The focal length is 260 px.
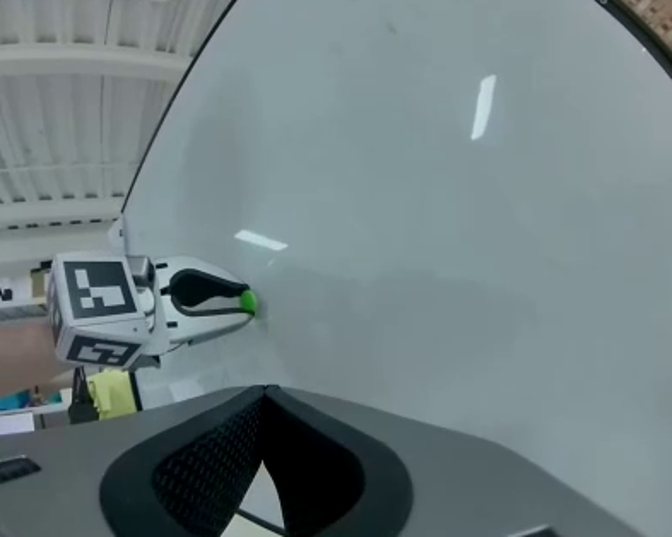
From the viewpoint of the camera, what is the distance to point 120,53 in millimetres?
874

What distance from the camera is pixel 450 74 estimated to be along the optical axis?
19.0cm

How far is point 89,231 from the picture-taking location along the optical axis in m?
2.04

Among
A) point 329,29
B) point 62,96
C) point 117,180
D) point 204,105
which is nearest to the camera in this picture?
point 329,29

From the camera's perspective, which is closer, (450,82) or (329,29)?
(450,82)

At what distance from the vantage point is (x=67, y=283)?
11.8 centimetres

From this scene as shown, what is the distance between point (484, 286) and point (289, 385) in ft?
0.77

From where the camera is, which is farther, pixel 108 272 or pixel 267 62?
pixel 267 62

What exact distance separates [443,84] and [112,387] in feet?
6.74

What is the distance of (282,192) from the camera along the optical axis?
29.4 cm

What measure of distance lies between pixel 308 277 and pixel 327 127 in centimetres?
16.5

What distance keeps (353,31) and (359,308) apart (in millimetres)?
298

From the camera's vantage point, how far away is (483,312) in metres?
0.20

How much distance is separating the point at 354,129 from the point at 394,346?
209 mm

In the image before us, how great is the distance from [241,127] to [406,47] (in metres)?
0.24

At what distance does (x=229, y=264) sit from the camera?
0.35 metres

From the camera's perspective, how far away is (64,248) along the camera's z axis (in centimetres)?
180.4

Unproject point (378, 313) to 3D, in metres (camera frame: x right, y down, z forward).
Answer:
(0.040, 0.041, 0.241)

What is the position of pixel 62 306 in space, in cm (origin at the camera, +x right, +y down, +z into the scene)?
(-17.6, 3.0, 11.0)

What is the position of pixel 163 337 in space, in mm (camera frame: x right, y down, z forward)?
(-146, 64, 188)

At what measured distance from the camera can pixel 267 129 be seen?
304 millimetres

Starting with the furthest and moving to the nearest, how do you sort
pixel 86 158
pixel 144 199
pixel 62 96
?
pixel 86 158 > pixel 62 96 > pixel 144 199
